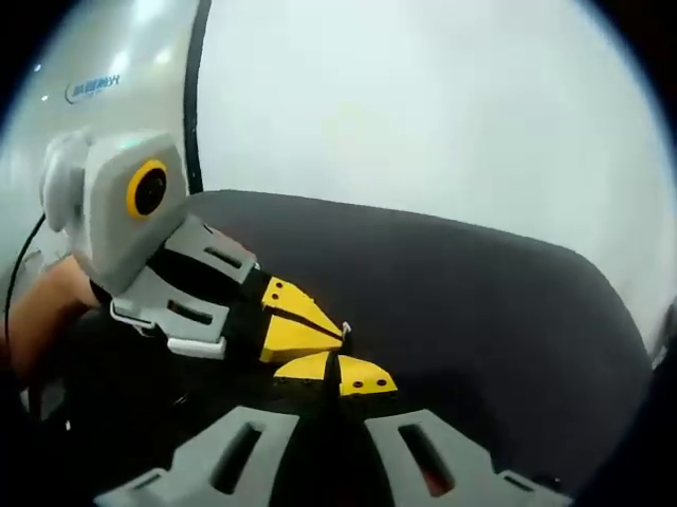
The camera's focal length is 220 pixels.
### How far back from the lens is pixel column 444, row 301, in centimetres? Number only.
18.9

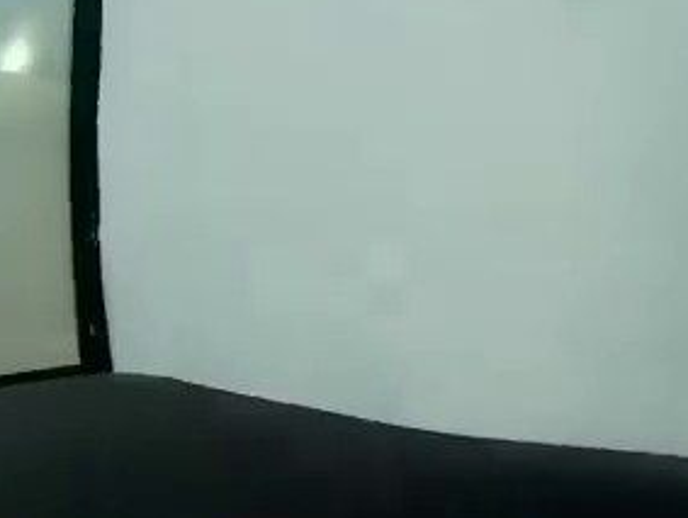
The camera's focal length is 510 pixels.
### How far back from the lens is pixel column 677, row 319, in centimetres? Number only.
36.5

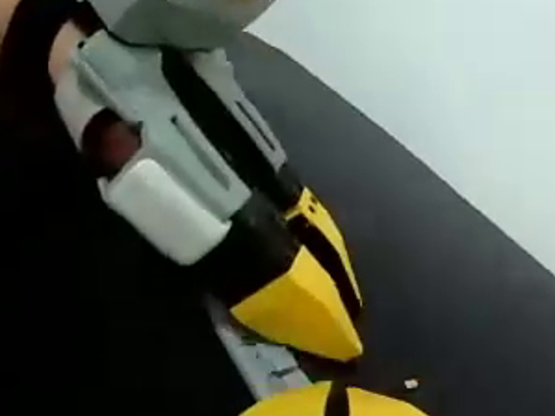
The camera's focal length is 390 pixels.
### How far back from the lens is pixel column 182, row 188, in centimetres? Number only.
10.3

